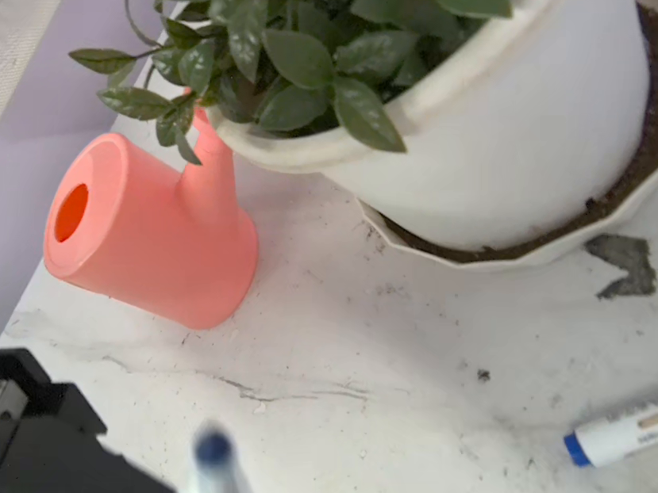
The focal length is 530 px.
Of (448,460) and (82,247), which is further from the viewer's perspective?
(82,247)

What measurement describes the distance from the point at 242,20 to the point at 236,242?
21.4 centimetres

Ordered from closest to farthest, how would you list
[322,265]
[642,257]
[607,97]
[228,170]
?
[607,97], [642,257], [228,170], [322,265]

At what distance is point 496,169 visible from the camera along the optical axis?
0.214 meters

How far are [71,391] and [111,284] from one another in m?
0.169

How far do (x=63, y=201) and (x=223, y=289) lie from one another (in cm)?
12.3

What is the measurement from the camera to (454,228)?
25.9cm

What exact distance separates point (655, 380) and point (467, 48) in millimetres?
155

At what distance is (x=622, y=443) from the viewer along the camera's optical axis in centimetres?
22.3

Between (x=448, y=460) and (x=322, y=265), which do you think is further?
(x=322, y=265)

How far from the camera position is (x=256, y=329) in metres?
0.359

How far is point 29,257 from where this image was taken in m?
0.633

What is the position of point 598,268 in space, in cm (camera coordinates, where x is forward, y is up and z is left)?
(26.0, -0.9, -11.4)

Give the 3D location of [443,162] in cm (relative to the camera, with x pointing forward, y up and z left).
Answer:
(20.0, 2.8, -3.8)

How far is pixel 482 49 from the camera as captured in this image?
15.2 centimetres

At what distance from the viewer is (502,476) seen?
0.252 meters

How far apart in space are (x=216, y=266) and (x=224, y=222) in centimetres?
2.9

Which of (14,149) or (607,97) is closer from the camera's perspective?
(607,97)

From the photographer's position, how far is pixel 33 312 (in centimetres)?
56.0

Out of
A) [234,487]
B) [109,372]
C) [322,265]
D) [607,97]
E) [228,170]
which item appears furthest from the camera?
[109,372]

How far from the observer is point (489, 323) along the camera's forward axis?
277 millimetres

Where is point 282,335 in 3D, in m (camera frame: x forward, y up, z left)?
(0.346, -0.054, 0.033)

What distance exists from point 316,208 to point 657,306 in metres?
0.191
